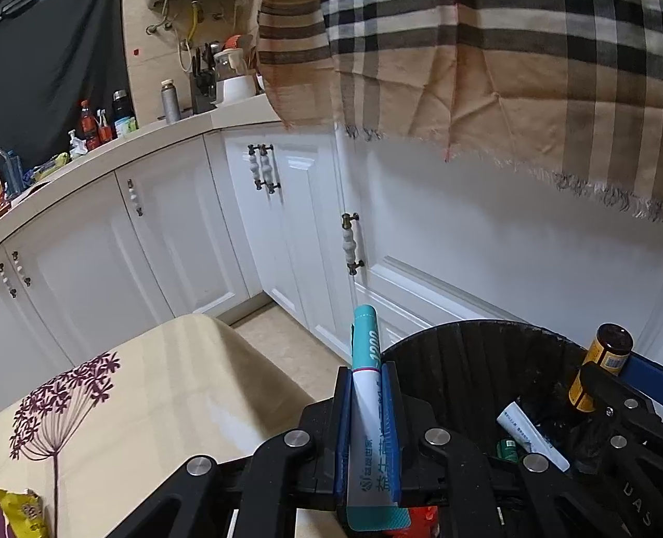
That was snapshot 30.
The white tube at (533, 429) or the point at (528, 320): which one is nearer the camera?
The white tube at (533, 429) is nearer the lens.
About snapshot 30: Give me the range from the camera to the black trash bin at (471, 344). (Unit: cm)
Roughly 31.2 cm from the viewpoint.
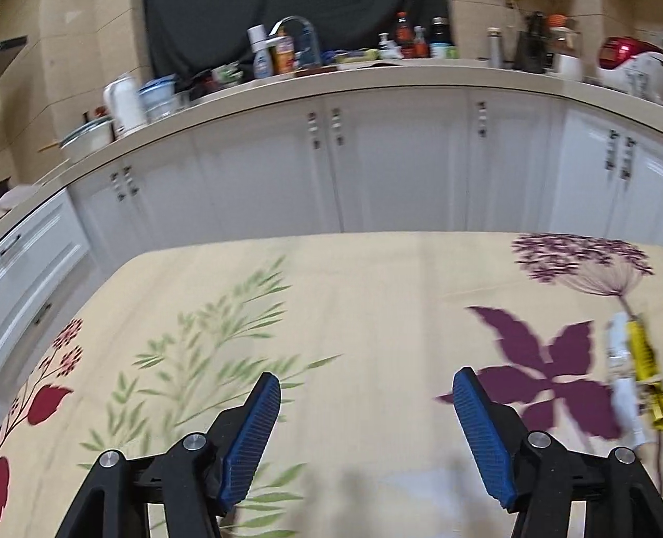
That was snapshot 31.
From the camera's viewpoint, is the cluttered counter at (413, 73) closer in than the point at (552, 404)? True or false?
False
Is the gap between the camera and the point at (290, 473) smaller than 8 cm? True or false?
False
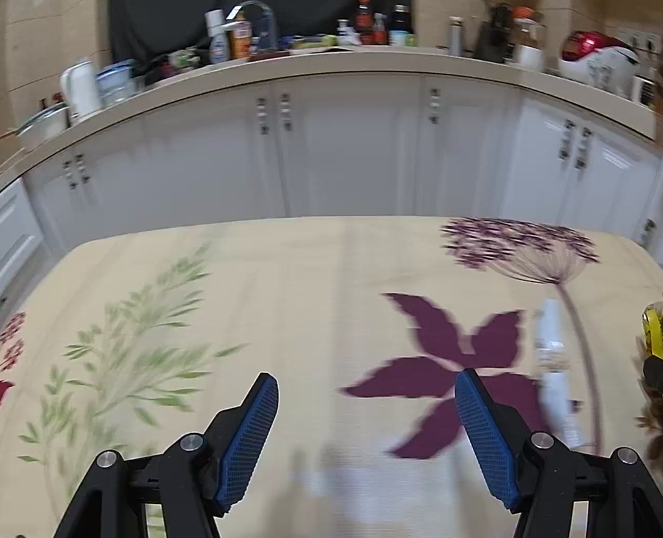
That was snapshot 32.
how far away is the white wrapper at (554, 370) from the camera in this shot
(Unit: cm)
Around 14.6 cm.
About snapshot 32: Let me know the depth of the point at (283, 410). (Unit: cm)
About 16.0 cm from the camera.
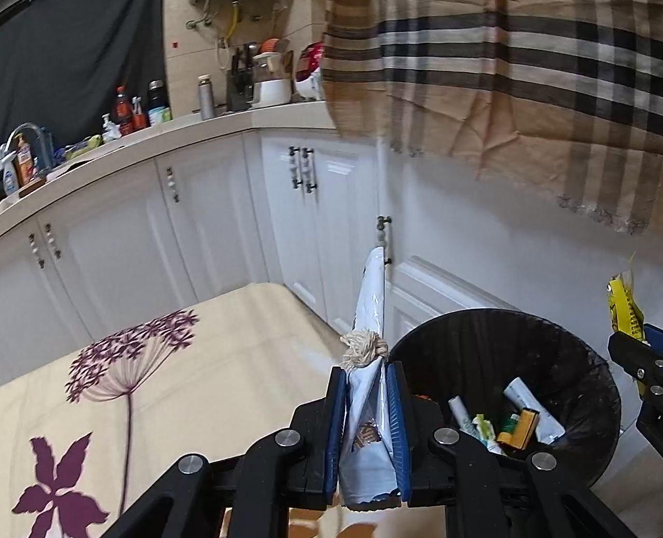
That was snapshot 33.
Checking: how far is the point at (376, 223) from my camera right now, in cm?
Around 66.0 cm.
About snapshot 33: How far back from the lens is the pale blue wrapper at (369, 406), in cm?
Its depth is about 10.3 cm.
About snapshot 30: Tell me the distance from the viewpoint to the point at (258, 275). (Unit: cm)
The point at (258, 275) sits about 121.3 cm away.
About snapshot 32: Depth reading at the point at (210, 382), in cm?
Looks like 17.7 cm.
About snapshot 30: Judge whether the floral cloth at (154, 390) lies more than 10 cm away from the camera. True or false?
True
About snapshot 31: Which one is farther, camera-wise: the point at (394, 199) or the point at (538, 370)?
The point at (394, 199) is the more distant one.
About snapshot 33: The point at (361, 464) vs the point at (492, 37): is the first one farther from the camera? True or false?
False
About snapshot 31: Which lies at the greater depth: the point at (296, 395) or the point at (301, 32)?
It would be the point at (301, 32).
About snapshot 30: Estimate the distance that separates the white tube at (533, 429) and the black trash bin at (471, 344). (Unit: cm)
12.5 cm or so.
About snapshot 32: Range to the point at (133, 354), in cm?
Maybe 19.9 cm.
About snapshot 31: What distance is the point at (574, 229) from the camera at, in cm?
It's about 85.5 cm away.
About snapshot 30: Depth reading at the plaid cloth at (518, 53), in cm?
Maybe 17.9 cm.
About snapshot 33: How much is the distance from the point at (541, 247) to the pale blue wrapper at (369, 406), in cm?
38.4 cm
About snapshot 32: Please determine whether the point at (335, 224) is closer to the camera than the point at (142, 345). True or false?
False
